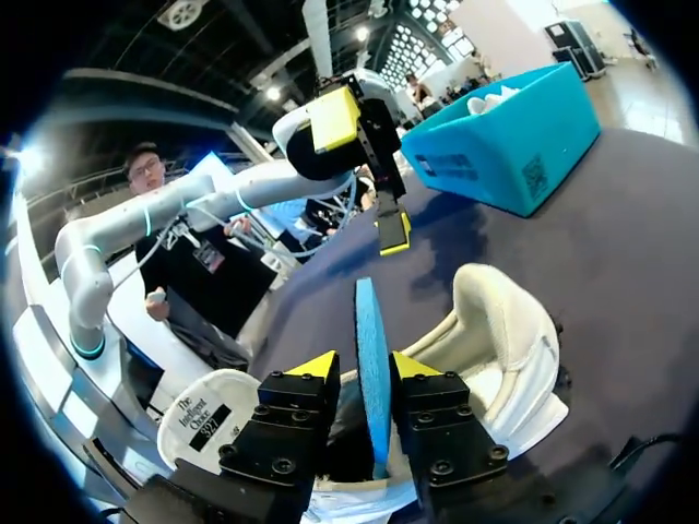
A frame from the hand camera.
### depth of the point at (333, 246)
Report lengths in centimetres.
75.7 centimetres.

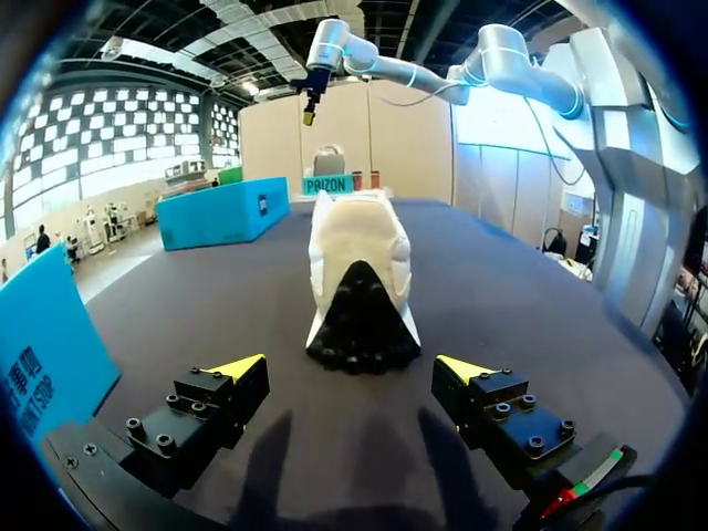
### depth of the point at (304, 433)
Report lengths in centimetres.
11.8 centimetres.

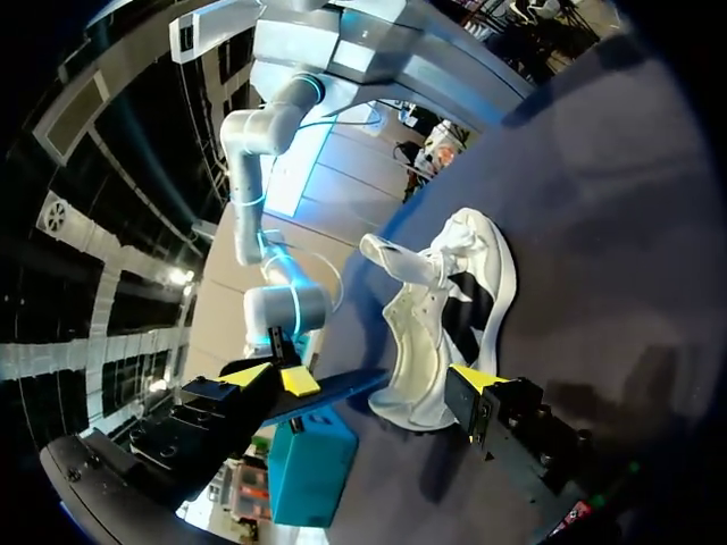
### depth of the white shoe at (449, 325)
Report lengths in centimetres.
21.6 centimetres.

